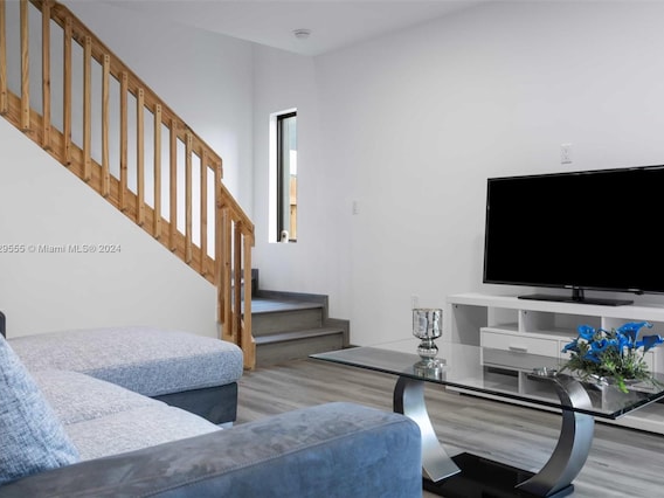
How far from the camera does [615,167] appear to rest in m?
3.84

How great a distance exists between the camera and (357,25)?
4.99 meters

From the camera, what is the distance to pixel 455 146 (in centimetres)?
473

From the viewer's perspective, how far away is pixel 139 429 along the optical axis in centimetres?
170

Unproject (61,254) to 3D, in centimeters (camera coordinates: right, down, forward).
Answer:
(-173, 3, 418)

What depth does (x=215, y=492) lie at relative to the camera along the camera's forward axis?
42.6 inches

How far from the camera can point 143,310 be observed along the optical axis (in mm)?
4554

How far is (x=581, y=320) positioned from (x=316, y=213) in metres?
2.68

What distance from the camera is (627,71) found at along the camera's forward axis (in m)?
3.80

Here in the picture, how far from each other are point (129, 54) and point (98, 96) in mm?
511

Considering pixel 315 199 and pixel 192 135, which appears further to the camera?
pixel 315 199

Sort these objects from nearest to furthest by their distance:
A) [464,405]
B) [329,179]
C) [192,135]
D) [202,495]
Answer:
[202,495] < [464,405] < [192,135] < [329,179]

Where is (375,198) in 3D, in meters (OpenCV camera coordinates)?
(0.36, -0.42, 5.34)

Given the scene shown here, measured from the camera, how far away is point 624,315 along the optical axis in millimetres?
3372

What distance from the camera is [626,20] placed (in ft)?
12.5

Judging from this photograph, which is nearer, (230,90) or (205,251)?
(205,251)

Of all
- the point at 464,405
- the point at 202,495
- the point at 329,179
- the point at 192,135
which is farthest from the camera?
the point at 329,179

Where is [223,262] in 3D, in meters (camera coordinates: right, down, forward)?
(-0.82, 0.10, 4.91)

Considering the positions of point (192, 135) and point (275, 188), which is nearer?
point (192, 135)

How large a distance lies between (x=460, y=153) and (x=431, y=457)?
8.55 ft

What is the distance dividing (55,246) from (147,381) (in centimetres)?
178

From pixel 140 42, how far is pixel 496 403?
4.47 meters

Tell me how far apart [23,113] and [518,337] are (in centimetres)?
329
